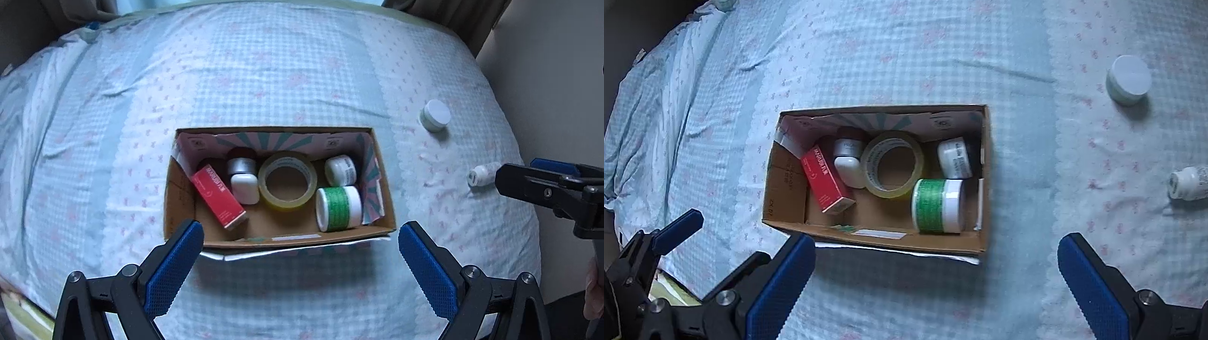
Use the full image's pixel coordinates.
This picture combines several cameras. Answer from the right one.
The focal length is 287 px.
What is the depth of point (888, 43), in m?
0.482
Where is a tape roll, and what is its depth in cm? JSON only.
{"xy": [891, 164], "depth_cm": 42.3}
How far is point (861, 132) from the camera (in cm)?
41.1
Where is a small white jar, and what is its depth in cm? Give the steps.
Pixel: (957, 156)
Opposite edges: (939, 162), (969, 157)
Size in pixels = √((969 - 939)² + (162 - 157)²) = 30 px
Real size ≈ 3.7 cm
Distance = focal length · real size / size in pixels = 287 · 3.7 / 30 = 35.4 cm
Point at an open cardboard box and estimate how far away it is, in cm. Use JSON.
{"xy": [987, 171], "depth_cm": 29.5}
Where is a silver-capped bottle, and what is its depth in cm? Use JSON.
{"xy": [847, 156], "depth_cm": 39.4}
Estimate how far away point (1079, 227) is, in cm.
33.5
